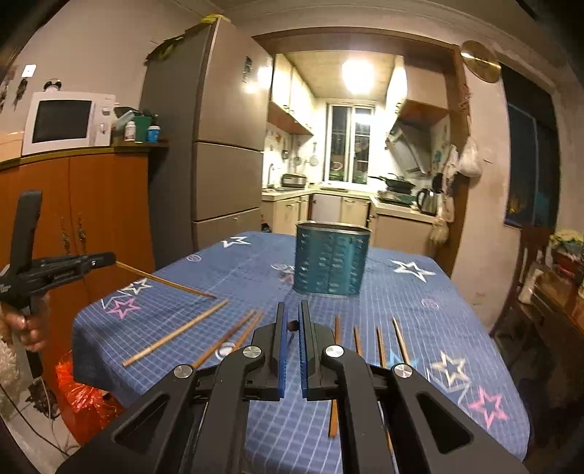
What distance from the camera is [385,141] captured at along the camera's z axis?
9.581 ft

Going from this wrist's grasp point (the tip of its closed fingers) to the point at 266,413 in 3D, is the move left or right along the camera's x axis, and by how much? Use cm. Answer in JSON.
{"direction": "left", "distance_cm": 2.7}

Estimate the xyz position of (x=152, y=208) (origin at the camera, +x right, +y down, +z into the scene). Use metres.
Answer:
(-0.727, -0.210, 1.006)

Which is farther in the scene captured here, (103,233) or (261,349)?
(103,233)

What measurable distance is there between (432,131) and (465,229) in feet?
3.936

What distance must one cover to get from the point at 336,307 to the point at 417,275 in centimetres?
32.0

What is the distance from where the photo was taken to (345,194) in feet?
9.735

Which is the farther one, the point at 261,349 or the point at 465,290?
the point at 465,290

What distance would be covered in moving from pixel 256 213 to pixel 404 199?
4.714 feet

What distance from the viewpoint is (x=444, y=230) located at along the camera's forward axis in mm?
1228

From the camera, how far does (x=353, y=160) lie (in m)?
3.339

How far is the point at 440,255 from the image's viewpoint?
136.4 centimetres

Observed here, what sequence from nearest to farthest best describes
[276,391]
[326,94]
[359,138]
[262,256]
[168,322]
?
[276,391], [168,322], [262,256], [326,94], [359,138]

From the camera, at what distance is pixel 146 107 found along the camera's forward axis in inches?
35.33

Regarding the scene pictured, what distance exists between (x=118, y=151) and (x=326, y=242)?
89.5 cm

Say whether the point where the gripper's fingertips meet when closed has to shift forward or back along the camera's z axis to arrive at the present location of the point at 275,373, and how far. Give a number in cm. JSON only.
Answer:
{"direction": "back", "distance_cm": 6.1}

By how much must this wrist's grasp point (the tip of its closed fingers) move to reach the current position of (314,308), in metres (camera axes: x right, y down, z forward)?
(0.043, 0.077, 0.282)

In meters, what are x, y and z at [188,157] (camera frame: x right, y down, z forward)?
(-0.445, -0.394, 0.843)

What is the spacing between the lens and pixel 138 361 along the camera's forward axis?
0.230 m

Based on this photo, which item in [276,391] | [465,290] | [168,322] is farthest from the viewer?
[465,290]

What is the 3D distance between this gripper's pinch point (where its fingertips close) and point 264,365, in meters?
0.057

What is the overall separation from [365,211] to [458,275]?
5.973ft

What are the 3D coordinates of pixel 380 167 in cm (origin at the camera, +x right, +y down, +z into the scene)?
(139.4, -126.0, 313.0)

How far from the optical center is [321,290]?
458 millimetres

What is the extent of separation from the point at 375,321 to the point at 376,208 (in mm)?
1376

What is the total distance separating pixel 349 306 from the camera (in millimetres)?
418

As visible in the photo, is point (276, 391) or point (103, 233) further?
point (103, 233)
